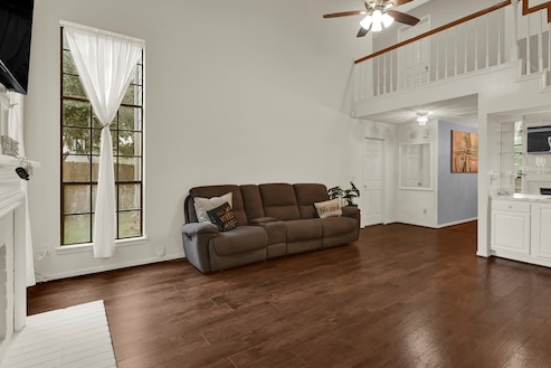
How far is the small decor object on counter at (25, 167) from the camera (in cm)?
208.3
